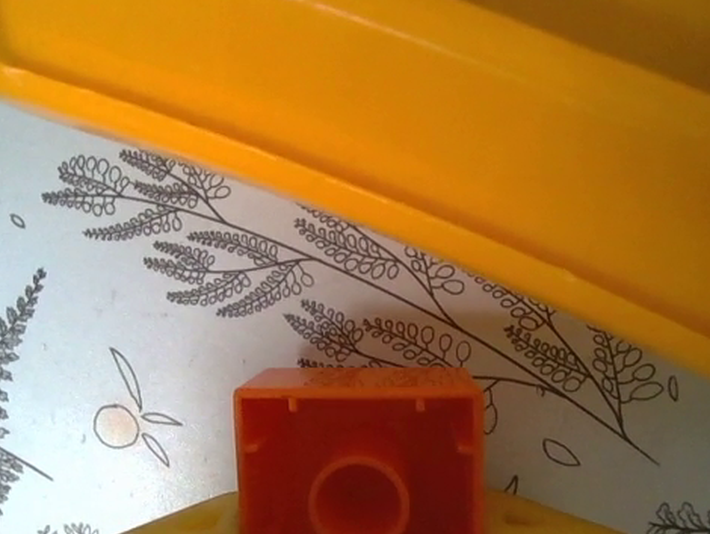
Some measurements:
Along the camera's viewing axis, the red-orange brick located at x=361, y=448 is 3.0 inches out.
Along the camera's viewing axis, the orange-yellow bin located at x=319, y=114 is 2.4 inches out.
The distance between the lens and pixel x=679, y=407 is 3.6 inches.
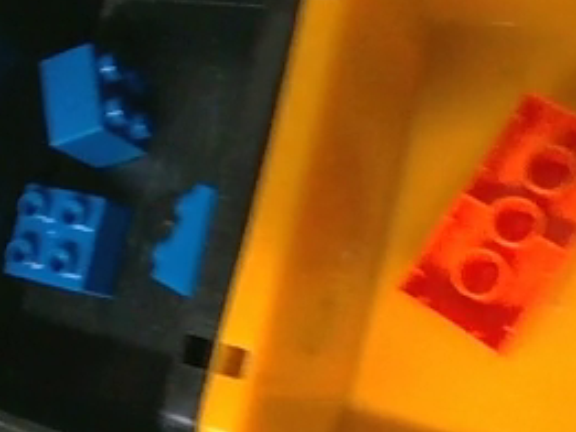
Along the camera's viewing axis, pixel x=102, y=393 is 11.1 inches out.
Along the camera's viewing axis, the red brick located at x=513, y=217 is 9.2 inches out.
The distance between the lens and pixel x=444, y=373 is 9.8 inches.
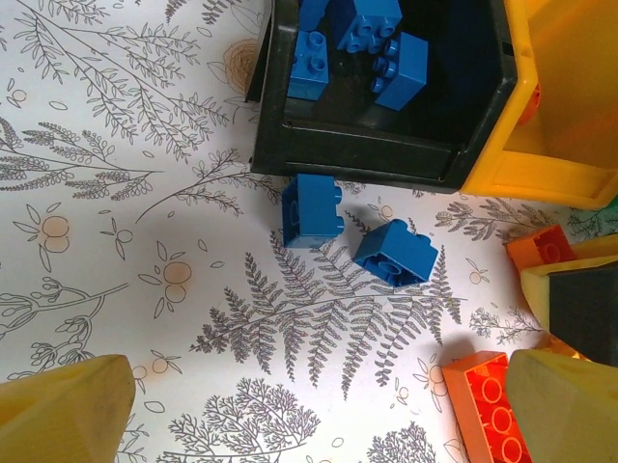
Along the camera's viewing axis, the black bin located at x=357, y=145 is 7.3 inches out.
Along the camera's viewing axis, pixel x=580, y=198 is 9.6 inches out.
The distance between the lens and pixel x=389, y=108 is 9.7 inches.
